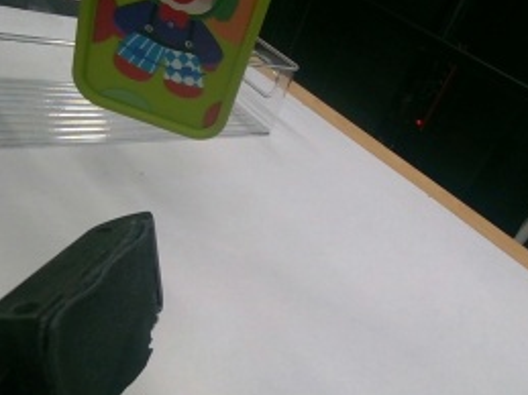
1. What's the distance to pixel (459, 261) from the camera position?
About 36.7 centimeters.
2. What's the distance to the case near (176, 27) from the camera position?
About 12.8 centimeters.
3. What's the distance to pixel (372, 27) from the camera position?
About 156.5 centimeters.
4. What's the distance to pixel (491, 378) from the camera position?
About 26.2 centimeters.
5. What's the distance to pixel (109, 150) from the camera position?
About 33.2 centimeters.
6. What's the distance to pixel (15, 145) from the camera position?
About 30.1 centimeters.
